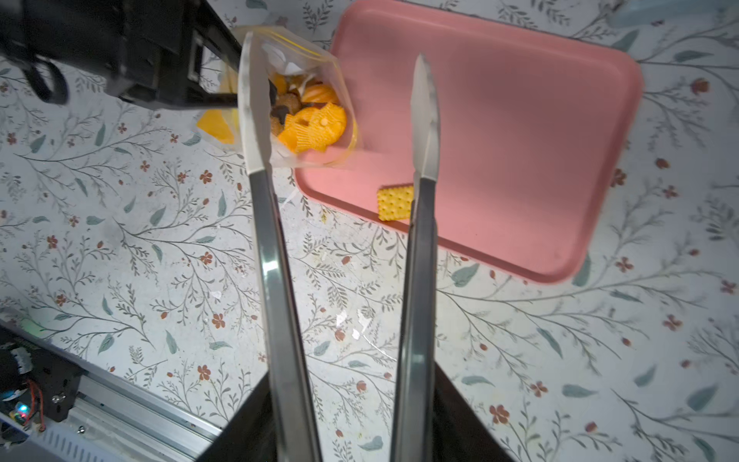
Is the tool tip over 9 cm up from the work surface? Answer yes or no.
yes
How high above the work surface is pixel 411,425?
21.4 cm
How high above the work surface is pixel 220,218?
0.0 cm
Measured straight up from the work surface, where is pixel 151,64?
17.6 cm
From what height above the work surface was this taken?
28.9 cm
